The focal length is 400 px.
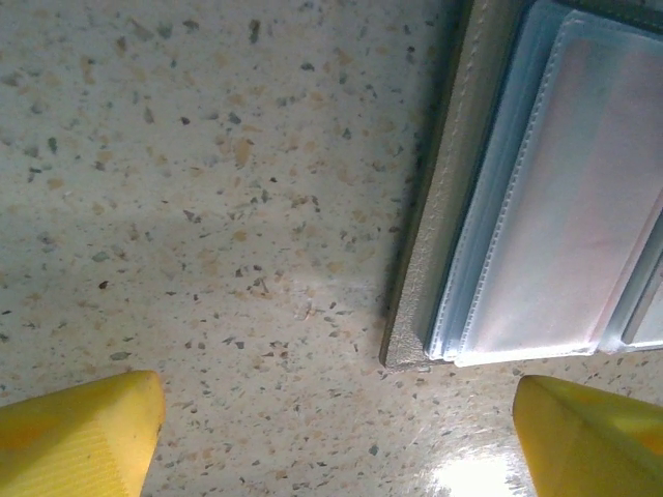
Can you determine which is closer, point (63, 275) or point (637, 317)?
point (63, 275)

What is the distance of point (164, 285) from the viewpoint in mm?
96

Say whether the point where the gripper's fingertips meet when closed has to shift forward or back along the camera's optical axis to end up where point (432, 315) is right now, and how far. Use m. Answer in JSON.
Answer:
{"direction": "forward", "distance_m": 0.020}

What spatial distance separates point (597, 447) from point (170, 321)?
3.62 inches

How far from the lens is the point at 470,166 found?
97 millimetres

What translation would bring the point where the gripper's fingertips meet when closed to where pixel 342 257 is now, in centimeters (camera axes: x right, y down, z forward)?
(0.2, -3.2, 1.4)

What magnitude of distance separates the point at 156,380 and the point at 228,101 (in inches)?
2.53

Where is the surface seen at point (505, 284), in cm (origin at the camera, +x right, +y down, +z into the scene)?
(4.8, 1.0, 11.1)

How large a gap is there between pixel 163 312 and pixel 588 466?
93 mm

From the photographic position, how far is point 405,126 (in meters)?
0.098

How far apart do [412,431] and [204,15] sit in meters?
0.138

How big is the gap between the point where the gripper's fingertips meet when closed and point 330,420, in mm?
42

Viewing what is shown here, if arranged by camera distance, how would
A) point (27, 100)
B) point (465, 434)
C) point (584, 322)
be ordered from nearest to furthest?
point (27, 100)
point (584, 322)
point (465, 434)

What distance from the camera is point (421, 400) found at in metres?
0.137

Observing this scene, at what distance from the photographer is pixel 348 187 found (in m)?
0.100

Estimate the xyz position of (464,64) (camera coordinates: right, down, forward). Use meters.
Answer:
(0.030, -0.041, 0.089)

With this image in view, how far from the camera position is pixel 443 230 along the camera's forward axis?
0.337 feet

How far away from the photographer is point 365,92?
0.302ft

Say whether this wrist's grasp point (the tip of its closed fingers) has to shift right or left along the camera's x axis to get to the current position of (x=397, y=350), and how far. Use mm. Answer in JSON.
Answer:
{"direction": "right", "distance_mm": 17}

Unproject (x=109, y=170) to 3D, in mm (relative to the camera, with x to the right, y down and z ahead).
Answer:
(-46, -16, 84)

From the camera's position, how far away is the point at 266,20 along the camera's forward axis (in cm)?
8.1

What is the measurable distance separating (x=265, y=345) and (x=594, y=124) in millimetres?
101

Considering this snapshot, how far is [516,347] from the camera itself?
0.405 ft

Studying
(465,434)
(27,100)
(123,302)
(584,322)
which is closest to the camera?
(27,100)

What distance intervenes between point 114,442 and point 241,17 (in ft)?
0.282

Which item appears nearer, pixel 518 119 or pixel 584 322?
pixel 518 119

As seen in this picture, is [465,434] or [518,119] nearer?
[518,119]
